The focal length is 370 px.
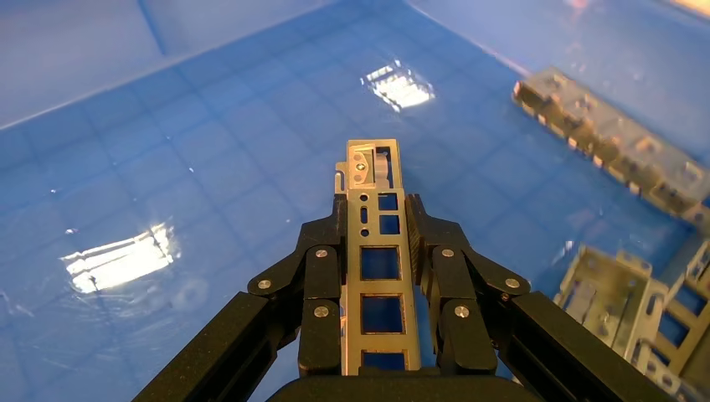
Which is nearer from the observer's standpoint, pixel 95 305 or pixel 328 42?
pixel 95 305

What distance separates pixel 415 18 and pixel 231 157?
206mm

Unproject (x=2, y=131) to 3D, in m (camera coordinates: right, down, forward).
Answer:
(-0.241, -0.051, 0.247)

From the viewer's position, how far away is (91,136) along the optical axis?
0.804 ft

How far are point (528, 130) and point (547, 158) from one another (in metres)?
0.026

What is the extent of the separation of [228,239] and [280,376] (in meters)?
0.079

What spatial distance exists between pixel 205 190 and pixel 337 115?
0.332ft

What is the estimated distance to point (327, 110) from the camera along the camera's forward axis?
25.8cm

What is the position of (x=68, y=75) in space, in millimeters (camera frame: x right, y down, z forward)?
(-198, -89, 248)

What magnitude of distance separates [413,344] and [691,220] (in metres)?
0.186

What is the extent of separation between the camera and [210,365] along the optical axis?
79mm

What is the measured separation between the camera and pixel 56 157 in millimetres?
235

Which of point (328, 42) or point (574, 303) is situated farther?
point (328, 42)

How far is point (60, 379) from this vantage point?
0.167m

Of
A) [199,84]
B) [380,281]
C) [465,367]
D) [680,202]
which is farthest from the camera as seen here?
[199,84]

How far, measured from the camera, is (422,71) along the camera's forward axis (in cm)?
28.1

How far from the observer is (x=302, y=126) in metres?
0.250

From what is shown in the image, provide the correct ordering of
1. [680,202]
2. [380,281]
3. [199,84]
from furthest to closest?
[199,84]
[680,202]
[380,281]

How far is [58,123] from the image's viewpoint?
9.87 inches

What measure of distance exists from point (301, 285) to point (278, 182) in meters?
0.123

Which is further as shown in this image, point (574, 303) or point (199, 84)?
point (199, 84)

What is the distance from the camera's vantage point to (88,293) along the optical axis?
0.617 ft

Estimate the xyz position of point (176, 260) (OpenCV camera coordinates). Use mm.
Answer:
(-98, 30, 198)
